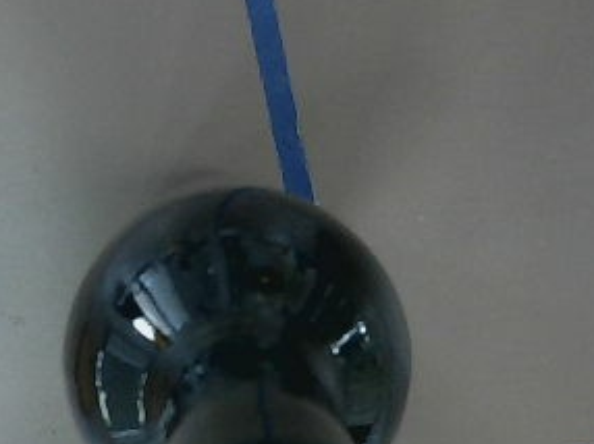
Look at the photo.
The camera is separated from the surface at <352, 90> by 343 millimeters.
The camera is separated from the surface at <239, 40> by 335 millimeters.
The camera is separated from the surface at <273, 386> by 154 millimeters.
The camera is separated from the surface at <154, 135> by 337 millimeters.
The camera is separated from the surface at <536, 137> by 354 millimeters.
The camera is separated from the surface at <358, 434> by 202 millimeters.
